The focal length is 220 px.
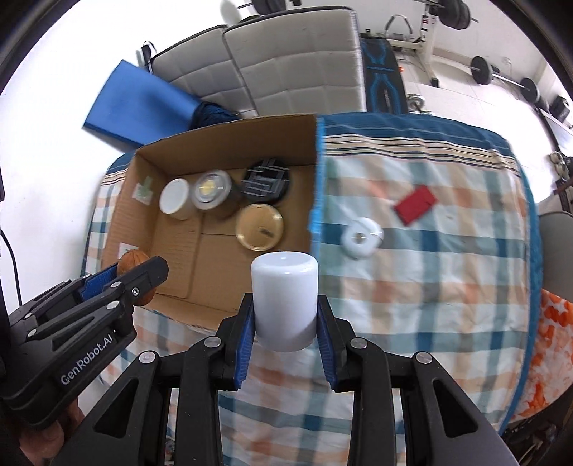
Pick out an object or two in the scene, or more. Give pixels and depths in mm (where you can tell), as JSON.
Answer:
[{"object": "white oval case", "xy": [362, 237], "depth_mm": 268}, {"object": "checked cloth", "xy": [448, 287], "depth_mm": 232}, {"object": "red flat box", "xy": [415, 205], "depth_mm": 264}, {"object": "walnut", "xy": [133, 264]}, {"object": "white cylinder", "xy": [285, 299], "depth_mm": 85}]

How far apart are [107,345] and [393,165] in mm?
356

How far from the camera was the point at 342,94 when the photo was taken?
58.2 cm

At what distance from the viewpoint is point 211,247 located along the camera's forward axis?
1.093 ft

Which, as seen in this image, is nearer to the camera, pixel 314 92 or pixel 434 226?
pixel 434 226

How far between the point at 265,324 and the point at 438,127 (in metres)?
0.384

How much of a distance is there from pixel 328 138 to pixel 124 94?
28.17 inches

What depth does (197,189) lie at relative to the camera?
302 mm

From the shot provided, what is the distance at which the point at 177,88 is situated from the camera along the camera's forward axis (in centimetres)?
63.3

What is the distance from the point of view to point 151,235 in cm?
36.8

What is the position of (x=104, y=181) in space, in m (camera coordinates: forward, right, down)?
(0.474, -0.528, -0.182)

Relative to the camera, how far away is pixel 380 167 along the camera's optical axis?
11.30 inches

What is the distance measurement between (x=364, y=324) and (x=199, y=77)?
3.049 ft

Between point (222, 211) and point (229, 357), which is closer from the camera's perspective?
point (229, 357)

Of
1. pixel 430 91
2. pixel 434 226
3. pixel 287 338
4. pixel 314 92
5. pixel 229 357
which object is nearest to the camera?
pixel 229 357

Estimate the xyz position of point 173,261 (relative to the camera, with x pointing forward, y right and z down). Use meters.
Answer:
(0.345, -0.188, 0.030)

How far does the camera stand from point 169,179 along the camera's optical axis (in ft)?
1.271

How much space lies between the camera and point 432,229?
0.254 metres
